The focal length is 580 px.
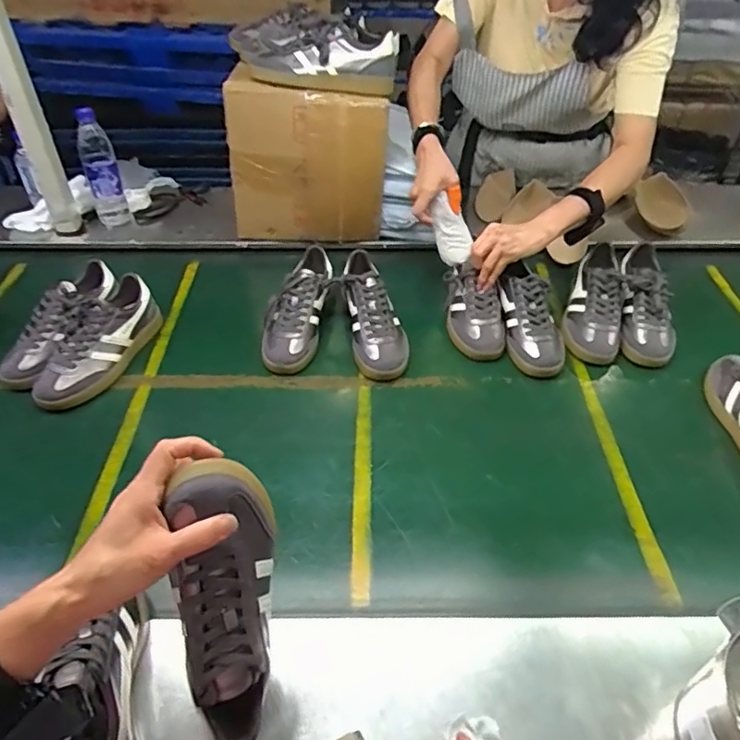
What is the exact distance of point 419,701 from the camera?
558mm

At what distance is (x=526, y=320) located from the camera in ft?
3.077

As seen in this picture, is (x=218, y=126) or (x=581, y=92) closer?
(x=581, y=92)

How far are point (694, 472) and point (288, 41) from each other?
2.977ft

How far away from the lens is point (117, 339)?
34.75 inches

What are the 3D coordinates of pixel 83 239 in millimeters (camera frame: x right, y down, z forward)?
(-545, -249, 1098)

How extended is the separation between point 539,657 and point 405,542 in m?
0.199

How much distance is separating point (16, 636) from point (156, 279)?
2.858ft

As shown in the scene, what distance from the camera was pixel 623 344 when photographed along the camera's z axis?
3.090 ft

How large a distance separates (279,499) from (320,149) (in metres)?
0.623

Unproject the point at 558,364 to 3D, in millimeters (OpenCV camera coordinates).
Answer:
(296, -8, 908)

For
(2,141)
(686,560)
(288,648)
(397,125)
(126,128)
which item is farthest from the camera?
(126,128)

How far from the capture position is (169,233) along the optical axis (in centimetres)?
113.1

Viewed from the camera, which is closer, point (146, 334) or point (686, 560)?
point (686, 560)

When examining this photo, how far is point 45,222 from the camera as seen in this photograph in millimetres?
1101

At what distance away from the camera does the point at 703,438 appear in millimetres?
860

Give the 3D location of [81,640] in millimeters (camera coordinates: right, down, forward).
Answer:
(-252, 237, 505)

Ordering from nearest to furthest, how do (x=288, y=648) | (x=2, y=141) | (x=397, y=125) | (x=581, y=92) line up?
(x=288, y=648)
(x=581, y=92)
(x=397, y=125)
(x=2, y=141)

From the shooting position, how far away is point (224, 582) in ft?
1.433

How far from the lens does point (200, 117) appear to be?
1.772m

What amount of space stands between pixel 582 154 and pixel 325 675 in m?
1.152

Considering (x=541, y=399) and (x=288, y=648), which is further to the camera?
(x=541, y=399)

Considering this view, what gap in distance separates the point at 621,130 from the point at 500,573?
752 mm
